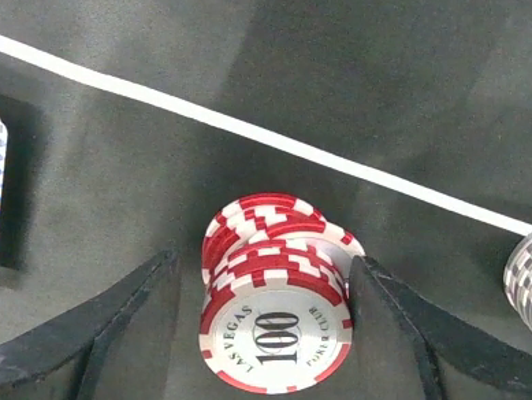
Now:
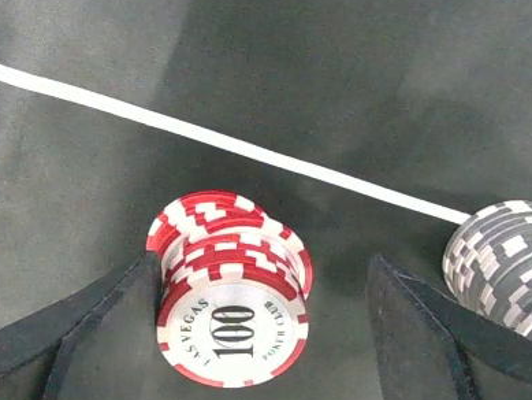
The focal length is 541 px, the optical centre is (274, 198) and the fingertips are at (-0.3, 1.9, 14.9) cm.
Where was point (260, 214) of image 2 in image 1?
[319, 219]
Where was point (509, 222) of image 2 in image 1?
out of view
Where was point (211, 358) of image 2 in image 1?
[254, 364]
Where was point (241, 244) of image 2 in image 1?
[285, 249]
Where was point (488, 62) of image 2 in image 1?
out of view
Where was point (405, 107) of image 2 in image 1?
[475, 113]
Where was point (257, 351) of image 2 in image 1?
[301, 357]
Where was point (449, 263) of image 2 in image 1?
[511, 276]
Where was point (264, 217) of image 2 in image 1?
[324, 222]
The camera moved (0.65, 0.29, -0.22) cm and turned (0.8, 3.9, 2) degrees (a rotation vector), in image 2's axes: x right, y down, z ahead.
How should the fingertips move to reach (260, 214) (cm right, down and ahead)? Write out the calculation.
Match in image 1: (319, 219)
Lens distortion: small
Without the rotation = (319, 219) rotated by (-0.8, -3.9, -2) degrees = (283, 226)
Parallax in x = 283 - 260 = 23 px
Pixels from centre = 283 - 274 = 9 px
Depth = (focal length * move right - pixels from centre * move ahead) / parallax = (541 * 0.65 - 9 * (-0.22)) / 23 = (351.65 - (-1.98)) / 23 = 353.63 / 23 = 15.4 cm
Right of the camera = (x - centre x) * depth / focal length = (260 - 274) * 15.4 / 541 = -0.4 cm
Down from the camera = (y - centre y) * depth / focal length = (214 - 198) * 15.4 / 541 = 0.5 cm
Offset = (right, down, depth) - fingertips = (-0.4, 0.5, 15.4) - (-0.3, 1.9, 14.9) = (-0.1, -1.4, 0.5) cm
Between the fingers? maybe
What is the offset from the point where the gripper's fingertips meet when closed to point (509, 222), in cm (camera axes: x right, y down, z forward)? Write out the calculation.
Match in image 1: out of view, so can't triangulate
Estimated depth ~ 15.4 cm
Right of the camera = (x - centre x) * depth / focal length = (509 - 274) * 15.4 / 541 = 6.7 cm
Down from the camera = (y - centre y) * depth / focal length = (222 - 198) * 15.4 / 541 = 0.7 cm
Offset = (right, down, depth) - fingertips = (6.7, 0.7, 15.4) - (-0.3, 1.9, 14.9) = (7.0, -1.2, 0.5) cm
Between the fingers? no
